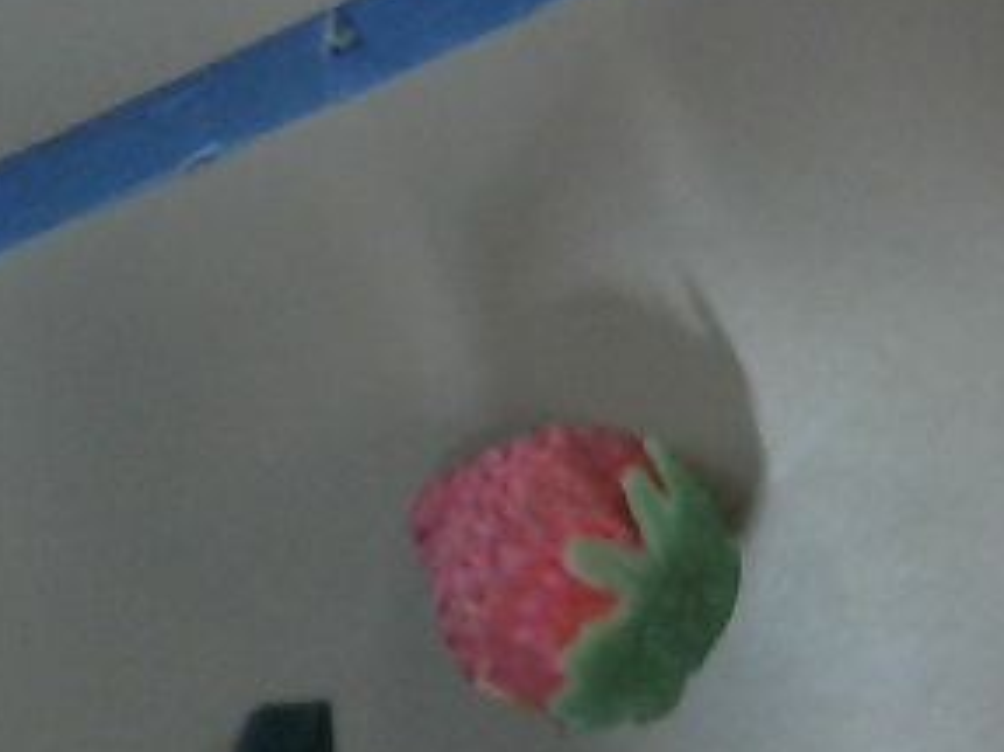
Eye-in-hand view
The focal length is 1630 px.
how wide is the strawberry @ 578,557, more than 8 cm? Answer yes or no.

No

